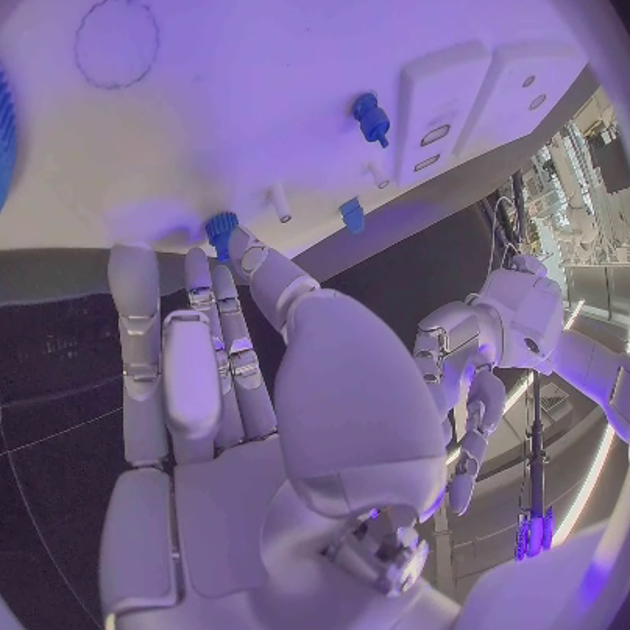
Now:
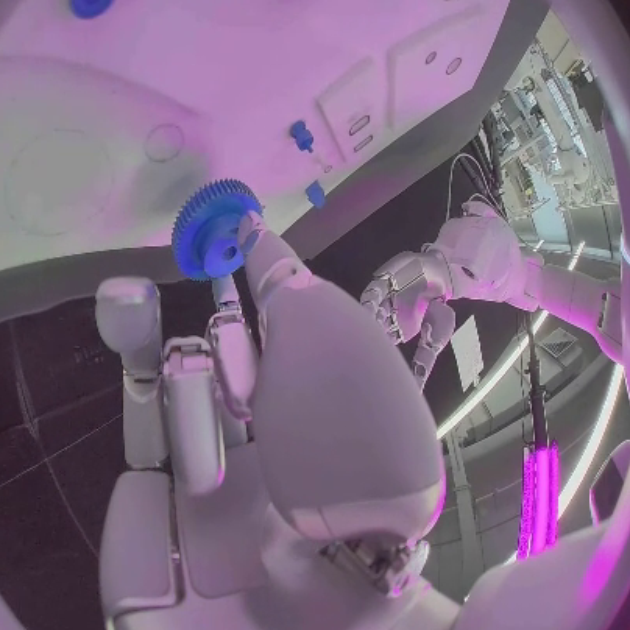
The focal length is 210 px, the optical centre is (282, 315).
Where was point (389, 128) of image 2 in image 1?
[455, 152]
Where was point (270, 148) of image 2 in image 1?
[320, 125]
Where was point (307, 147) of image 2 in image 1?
[380, 136]
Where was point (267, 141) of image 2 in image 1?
[320, 108]
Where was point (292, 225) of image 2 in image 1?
[310, 247]
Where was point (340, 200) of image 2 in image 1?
[371, 226]
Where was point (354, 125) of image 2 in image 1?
[431, 133]
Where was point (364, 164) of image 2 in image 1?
[409, 190]
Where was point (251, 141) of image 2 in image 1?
[297, 97]
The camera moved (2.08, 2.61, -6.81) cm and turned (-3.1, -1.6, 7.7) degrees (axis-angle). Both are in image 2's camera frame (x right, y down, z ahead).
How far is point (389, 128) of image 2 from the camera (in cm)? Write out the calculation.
Match in image 1: (455, 152)
Lens distortion: too large to triangulate
Depth by eye: about 19.2 cm
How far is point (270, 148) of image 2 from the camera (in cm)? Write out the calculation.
Match in image 1: (320, 125)
Lens distortion: too large to triangulate
Depth by eye: about 15.2 cm
